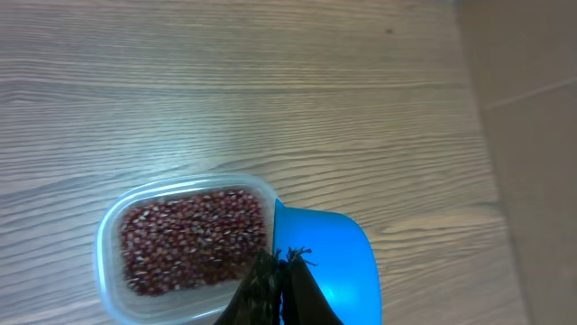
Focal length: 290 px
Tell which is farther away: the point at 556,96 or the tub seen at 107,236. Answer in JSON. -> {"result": "point at 556,96"}
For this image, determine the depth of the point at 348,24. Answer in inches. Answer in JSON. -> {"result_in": 17.5}
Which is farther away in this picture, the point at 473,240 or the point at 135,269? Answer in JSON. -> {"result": "point at 473,240"}
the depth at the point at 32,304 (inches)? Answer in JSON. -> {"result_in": 10.3}
